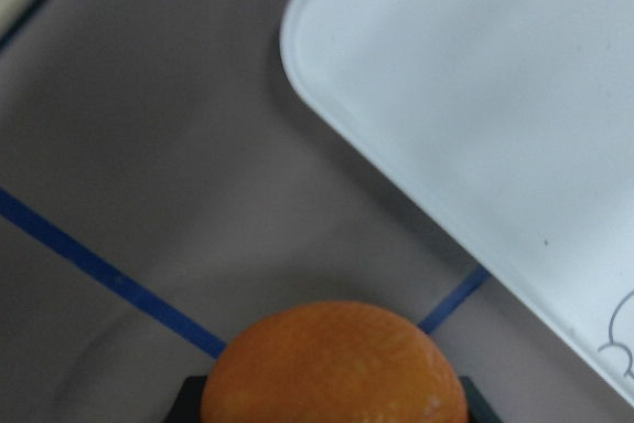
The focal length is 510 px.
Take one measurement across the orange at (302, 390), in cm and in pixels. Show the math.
True size ≈ 7.0 cm
Edges: (204, 390), (462, 390)
Size in pixels = 462 - 204 = 258 px
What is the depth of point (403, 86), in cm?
23.0
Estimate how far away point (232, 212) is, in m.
0.236
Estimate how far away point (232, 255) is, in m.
0.241
